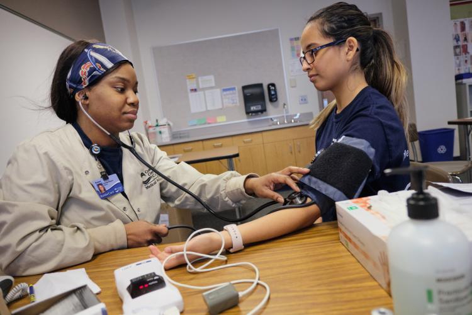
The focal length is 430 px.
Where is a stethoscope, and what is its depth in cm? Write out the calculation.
Position in the image: (286, 204)
Edge pixels: (78, 104), (313, 204)
Apparent size = √((313 − 78)² + (204 − 104)²) = 255 px
Real size ≈ 56.7 cm
Distance = focal length × real size / apparent size = 430 × 56.7 / 255 = 95.6 cm
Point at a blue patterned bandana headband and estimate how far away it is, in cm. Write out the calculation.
Position in the image: (92, 65)
Edge pixels: (66, 85), (114, 48)
Apparent size = √((114 − 66)² + (85 − 48)²) = 61 px
Real size ≈ 16.0 cm
Distance = focal length × real size / apparent size = 430 × 16.0 / 61 = 112.8 cm
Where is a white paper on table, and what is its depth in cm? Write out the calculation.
Position in the image: (63, 283)
Edge pixels: (34, 287), (94, 282)
Apparent size = √((94 − 34)² + (287 − 282)²) = 60 px
Real size ≈ 11.6 cm
Distance = focal length × real size / apparent size = 430 × 11.6 / 60 = 83.1 cm
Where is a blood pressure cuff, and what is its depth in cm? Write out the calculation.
Position in the image: (338, 173)
Edge pixels: (314, 200), (366, 141)
Apparent size = √((366 − 314)² + (200 − 141)²) = 79 px
Real size ≈ 16.3 cm
Distance = focal length × real size / apparent size = 430 × 16.3 / 79 = 88.7 cm
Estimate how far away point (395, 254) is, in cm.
51.7
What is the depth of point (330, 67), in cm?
113.2
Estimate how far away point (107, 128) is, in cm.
117.3
